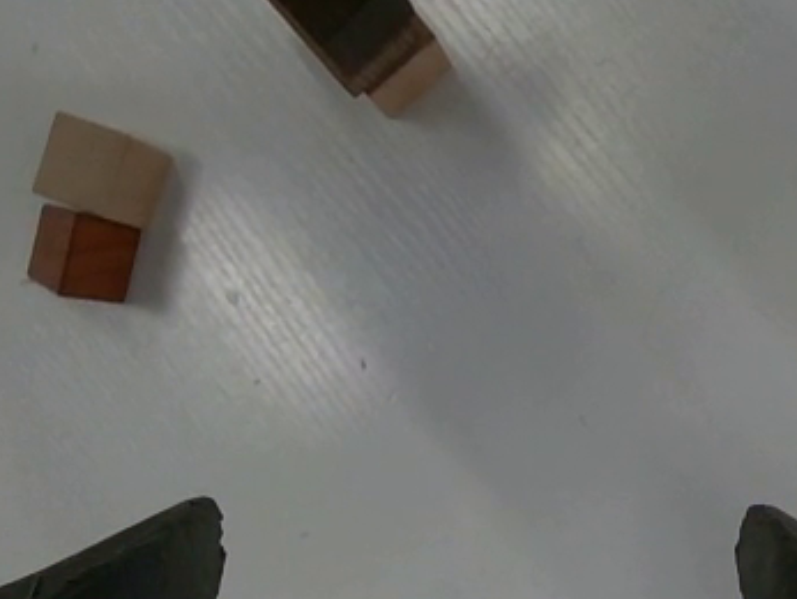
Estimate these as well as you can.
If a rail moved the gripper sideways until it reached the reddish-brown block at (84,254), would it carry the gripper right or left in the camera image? Left.
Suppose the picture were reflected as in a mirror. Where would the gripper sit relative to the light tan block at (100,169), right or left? Left.
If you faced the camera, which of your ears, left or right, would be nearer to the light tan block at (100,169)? Right.
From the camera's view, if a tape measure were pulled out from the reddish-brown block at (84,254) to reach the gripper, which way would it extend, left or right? Right.
